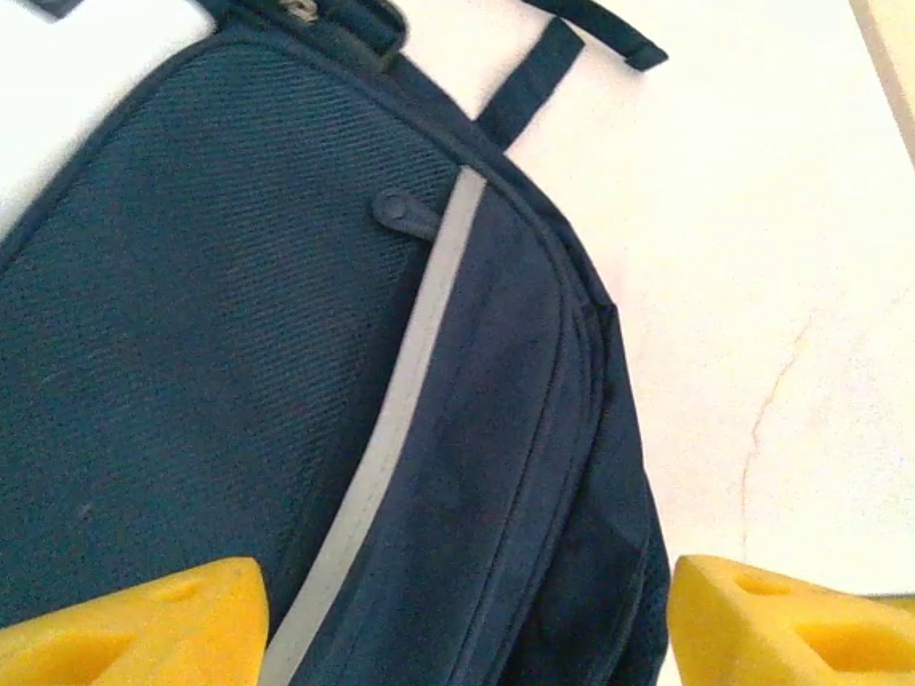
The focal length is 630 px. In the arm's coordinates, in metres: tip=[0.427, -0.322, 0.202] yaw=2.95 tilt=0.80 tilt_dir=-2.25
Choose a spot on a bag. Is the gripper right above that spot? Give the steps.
Bag: pixel (290, 330)
Where the gripper would land: (329, 553)
Gap right in the image: about -0.013 m
Gap up in the image: about 0.062 m
Image right, in the arm's axes = (cos(yaw), sin(yaw)) = (cos(2.95), sin(2.95)) = (-0.982, 0.190)
Image up, in the arm's axes = (-sin(yaw), cos(yaw)) = (-0.190, -0.982)
Move = gap right * image right + gap up * image up = -0.013 * (-0.982, 0.190) + 0.062 * (-0.190, -0.982) = (0.001, -0.063) m
Goal = tip + move = (0.427, -0.322) + (0.001, -0.063) = (0.428, -0.385) m
Length of the move = sqrt(0.001^2 + (-0.063)^2) = 0.063 m
Lined up (within 0.02 m)? 0.063 >= 0.02, so no
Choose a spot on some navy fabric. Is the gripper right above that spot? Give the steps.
Navy fabric: pixel (532, 82)
Where the gripper would land: (329, 553)
Gap right in the image: about 0.120 m
Gap up in the image: about 0.236 m
Image right, in the arm's axes = (cos(yaw), sin(yaw)) = (cos(2.95), sin(2.95)) = (-0.982, 0.190)
Image up, in the arm's axes = (-sin(yaw), cos(yaw)) = (-0.190, -0.982)
Move = gap right * image right + gap up * image up = 0.120 * (-0.982, 0.190) + 0.236 * (-0.190, -0.982) = (-0.163, -0.209) m
Goal = tip + move = (0.427, -0.322) + (-0.163, -0.209) = (0.264, -0.531) m
Length of the move = sqrt((-0.163)^2 + (-0.209)^2) = 0.265 m
Lined up (within 0.02 m)? 0.265 >= 0.02, so no
